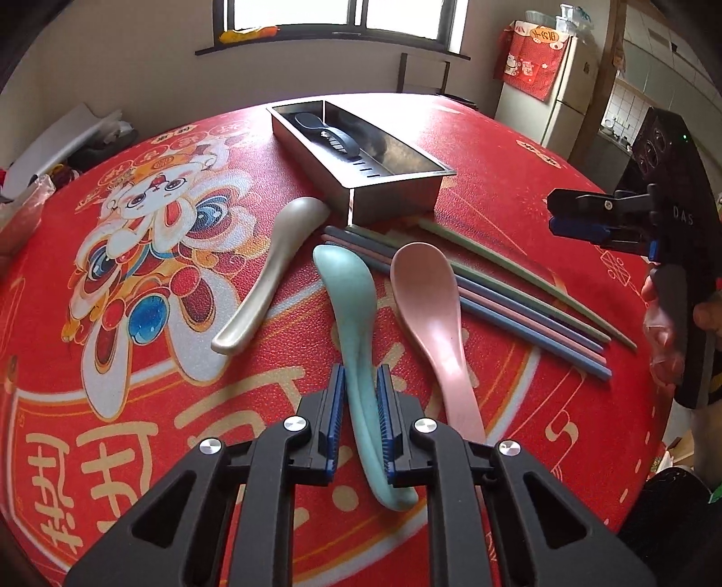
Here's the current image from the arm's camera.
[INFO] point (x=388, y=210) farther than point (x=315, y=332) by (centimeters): 5
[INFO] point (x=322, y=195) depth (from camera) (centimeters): 23
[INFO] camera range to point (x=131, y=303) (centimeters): 15
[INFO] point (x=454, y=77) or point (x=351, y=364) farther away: point (x=454, y=77)
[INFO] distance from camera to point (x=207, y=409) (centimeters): 12
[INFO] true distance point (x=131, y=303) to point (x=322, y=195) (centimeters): 18
